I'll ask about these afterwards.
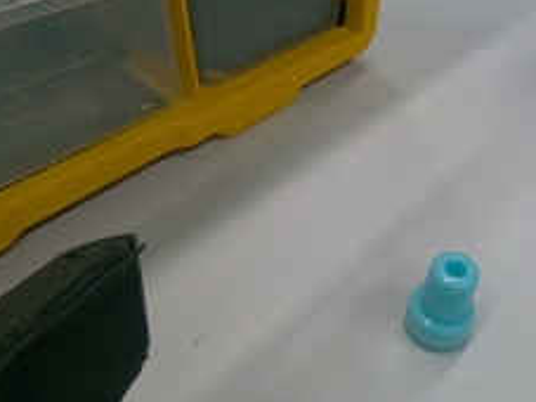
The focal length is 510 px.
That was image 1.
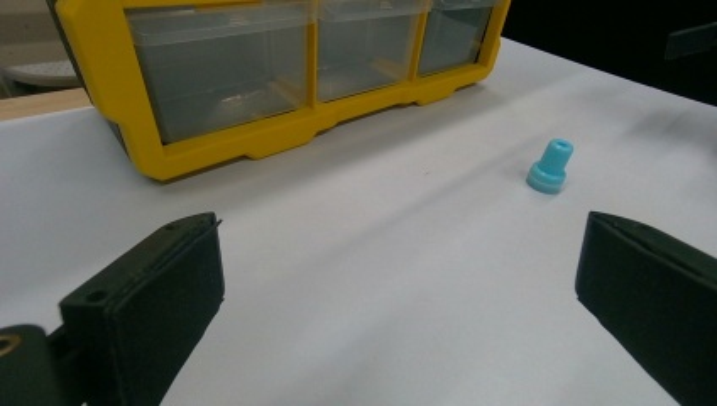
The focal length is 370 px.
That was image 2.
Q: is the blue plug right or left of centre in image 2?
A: right
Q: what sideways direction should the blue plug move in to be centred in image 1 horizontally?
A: left
